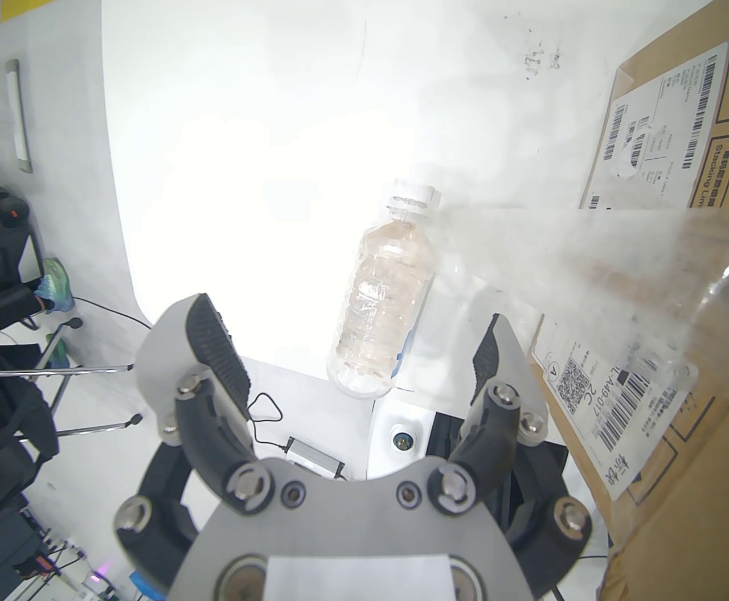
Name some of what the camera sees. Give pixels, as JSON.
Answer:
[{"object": "clear plastic bottle", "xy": [384, 308]}]

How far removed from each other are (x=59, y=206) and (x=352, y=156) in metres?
1.670

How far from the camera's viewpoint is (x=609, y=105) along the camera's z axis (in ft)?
0.551

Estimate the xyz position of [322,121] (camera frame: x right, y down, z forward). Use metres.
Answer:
(-0.027, -0.151, 0.222)

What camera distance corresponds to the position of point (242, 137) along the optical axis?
244 mm

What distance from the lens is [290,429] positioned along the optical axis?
1.277 meters

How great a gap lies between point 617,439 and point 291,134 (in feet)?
0.989

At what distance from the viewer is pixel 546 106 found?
0.591ft

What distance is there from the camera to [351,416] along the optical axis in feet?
3.816

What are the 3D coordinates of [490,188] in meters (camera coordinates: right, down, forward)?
(0.106, -0.089, 0.209)

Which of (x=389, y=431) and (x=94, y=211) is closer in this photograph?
(x=389, y=431)

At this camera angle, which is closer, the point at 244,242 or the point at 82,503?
the point at 244,242

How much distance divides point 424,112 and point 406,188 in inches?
2.78

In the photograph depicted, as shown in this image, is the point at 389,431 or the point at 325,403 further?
the point at 325,403

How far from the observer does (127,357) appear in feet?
4.514

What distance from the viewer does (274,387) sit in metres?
1.217

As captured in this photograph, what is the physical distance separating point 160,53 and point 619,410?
1.443 ft

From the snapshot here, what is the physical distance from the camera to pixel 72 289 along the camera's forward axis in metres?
1.316
